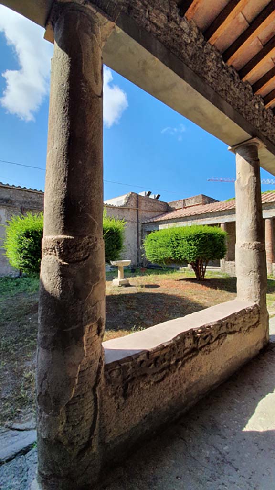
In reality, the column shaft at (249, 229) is 35 cm wide.
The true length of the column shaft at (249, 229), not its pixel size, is 257 cm.
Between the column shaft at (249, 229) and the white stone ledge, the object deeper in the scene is the column shaft.
